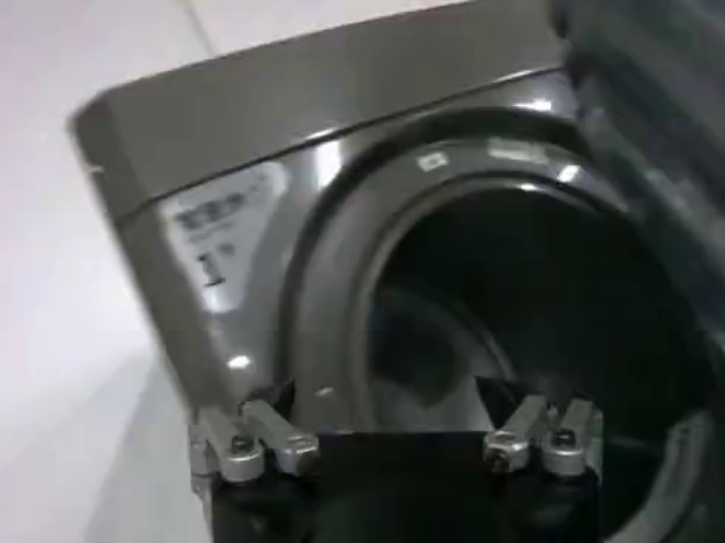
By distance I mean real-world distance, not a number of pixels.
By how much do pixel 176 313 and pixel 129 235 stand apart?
9.5 cm

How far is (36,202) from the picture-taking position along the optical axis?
1287 mm

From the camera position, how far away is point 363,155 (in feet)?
1.722

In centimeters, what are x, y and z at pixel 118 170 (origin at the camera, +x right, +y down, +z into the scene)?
(-24.1, -10.0, 48.5)

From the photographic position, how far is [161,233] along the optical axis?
0.462 metres

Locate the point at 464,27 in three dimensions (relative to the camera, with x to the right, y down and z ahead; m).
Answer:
(0.132, -0.317, 0.631)

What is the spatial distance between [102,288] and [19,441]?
0.386 metres

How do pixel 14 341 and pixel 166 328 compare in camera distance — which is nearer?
pixel 166 328

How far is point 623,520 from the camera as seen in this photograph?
500mm

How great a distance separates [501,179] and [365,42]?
0.754ft

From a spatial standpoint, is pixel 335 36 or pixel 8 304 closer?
pixel 335 36

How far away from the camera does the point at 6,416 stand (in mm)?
1087

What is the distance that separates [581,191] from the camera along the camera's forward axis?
1.869 ft

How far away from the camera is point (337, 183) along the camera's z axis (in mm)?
504

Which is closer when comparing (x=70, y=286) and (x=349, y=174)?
(x=349, y=174)

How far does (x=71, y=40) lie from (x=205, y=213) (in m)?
1.430

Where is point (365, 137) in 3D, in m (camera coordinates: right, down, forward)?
(0.003, -0.146, 0.535)

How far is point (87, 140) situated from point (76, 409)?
2.794 feet

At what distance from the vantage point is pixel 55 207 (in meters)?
1.293

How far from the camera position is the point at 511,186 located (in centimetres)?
55.7

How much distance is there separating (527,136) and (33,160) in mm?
1330
